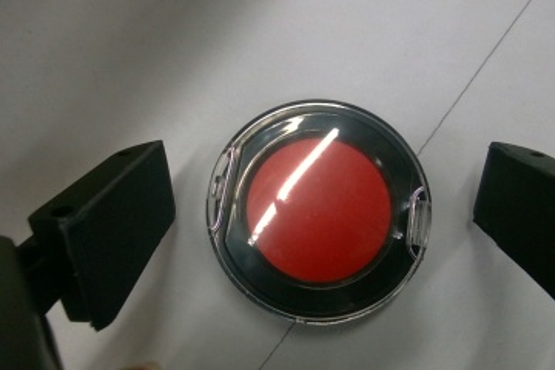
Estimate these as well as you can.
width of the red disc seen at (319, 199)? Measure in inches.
1.6
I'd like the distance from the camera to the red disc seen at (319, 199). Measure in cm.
9.3
